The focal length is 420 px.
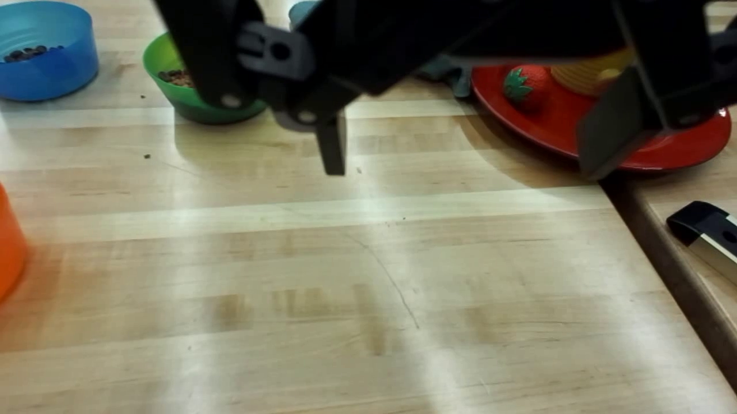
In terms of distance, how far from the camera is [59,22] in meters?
0.38

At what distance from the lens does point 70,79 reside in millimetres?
358

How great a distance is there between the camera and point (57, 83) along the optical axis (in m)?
0.35

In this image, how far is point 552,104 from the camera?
0.38 metres
